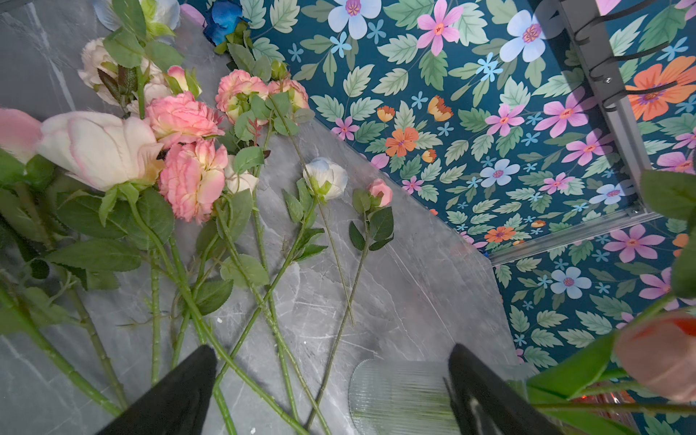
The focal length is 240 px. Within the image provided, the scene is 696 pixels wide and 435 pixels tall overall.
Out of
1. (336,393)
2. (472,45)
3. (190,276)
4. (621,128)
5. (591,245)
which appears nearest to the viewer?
(190,276)

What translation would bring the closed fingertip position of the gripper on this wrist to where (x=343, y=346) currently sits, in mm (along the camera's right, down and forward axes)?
(9, 115, 242)

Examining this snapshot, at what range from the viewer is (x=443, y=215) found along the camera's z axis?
0.739 m

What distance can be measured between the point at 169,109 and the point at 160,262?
0.132 m

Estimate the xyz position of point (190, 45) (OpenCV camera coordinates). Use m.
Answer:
(-0.228, -0.255, 0.380)

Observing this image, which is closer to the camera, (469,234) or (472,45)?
(472,45)

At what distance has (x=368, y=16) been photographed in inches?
15.77

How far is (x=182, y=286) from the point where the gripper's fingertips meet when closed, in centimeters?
18.8

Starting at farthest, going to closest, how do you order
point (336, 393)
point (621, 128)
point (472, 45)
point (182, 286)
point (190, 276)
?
1. point (621, 128)
2. point (472, 45)
3. point (336, 393)
4. point (190, 276)
5. point (182, 286)

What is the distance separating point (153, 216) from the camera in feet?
0.701

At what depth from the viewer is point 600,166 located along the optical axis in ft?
1.850

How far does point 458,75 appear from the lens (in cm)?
45.3

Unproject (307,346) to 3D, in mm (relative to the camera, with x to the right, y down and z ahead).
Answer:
(-37, 150, 304)

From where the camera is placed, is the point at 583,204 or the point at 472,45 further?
the point at 583,204

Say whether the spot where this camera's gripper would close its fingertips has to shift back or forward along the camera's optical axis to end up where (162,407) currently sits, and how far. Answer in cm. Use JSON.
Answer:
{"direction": "back", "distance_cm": 2.9}

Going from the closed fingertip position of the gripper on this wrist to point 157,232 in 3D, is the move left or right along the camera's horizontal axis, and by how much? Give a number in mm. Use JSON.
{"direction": "left", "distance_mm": 158}

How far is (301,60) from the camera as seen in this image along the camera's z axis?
0.460 meters

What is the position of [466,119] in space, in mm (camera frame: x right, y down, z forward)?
(275, -198, 513)

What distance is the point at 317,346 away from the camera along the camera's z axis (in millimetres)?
313

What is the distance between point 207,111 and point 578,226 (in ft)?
3.215

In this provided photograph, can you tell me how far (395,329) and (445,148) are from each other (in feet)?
1.303

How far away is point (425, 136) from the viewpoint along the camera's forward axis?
1.807 ft

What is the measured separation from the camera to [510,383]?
0.193m

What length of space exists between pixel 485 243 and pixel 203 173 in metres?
0.877

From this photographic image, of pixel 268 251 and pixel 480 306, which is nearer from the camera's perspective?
pixel 268 251

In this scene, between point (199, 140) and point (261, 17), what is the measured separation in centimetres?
31.6

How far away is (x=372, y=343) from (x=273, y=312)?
6.78 inches
